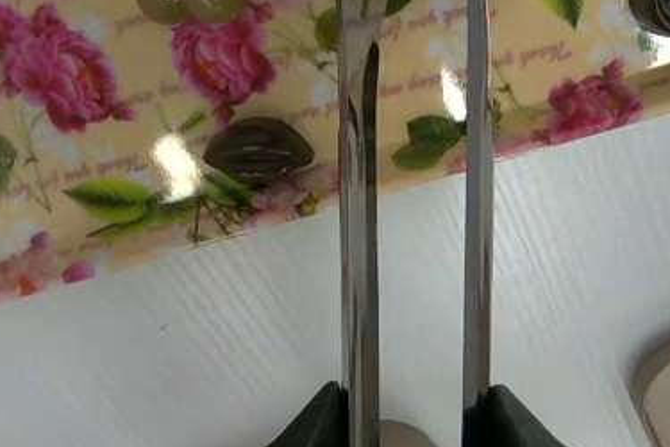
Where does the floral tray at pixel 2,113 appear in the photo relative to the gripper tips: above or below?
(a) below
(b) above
b
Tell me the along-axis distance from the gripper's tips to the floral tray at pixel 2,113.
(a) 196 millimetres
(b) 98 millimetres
b
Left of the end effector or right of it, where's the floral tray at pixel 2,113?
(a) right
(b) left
b
